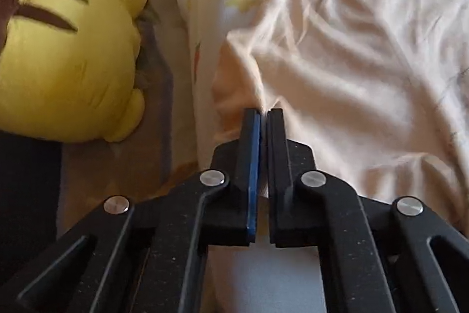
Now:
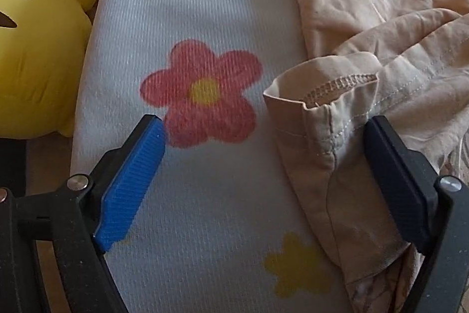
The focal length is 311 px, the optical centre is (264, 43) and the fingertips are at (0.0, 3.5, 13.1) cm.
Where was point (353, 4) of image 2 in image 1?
[406, 48]
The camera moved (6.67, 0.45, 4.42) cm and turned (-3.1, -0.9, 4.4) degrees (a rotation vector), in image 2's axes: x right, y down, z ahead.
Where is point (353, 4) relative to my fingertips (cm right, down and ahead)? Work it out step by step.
Same point in image 1: (406, 48)
Lens distortion: too large to triangulate
Depth ≈ 16.0 cm
Right of the camera ≈ 4.7 cm
Down from the camera ≈ -2.1 cm
Offset = (right, down, depth) − fingertips = (4.7, -2.1, 16.0) − (0.0, 3.5, 13.1) = (4.7, -5.6, 2.9) cm
If I closed now, would that point be between the fingertips? no
